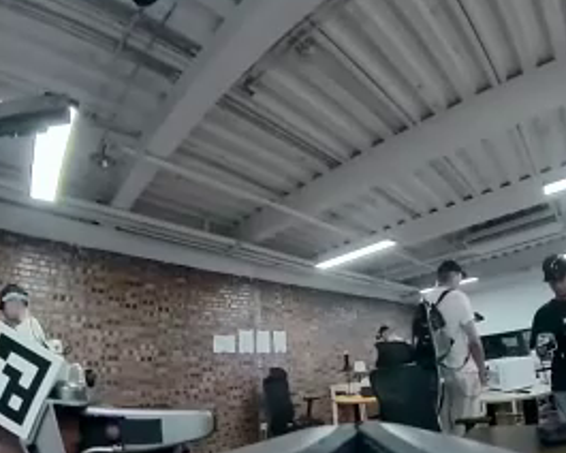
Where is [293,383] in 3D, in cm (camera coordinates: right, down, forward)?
(9.2, 228.5, 437.1)

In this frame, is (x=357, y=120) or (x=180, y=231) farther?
(x=180, y=231)

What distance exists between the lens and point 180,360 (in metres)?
3.54

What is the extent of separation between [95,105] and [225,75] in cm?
130.0

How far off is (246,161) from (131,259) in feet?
5.76

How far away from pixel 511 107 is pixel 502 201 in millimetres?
1831

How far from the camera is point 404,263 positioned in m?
5.05

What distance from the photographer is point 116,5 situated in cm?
168.3

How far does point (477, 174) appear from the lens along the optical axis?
316.5cm

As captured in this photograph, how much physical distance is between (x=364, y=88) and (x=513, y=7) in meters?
1.16

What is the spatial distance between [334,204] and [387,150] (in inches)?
31.19

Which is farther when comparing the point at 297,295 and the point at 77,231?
the point at 297,295

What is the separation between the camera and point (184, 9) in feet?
5.74

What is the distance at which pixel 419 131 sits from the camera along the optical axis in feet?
8.14

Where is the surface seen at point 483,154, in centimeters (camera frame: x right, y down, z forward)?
(200.6, -78.9, 284.7)

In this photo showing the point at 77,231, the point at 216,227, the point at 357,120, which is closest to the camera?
the point at 357,120

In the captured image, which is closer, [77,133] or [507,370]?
[507,370]

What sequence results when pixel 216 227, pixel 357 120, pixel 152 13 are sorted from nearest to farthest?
pixel 152 13 < pixel 357 120 < pixel 216 227

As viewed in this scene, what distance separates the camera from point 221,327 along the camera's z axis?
402.4cm

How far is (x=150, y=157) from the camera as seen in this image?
235.9cm

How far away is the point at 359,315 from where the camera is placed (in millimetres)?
5885

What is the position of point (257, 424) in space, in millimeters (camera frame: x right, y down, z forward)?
(-426, 2549, 3774)

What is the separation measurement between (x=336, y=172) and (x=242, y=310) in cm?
232.5
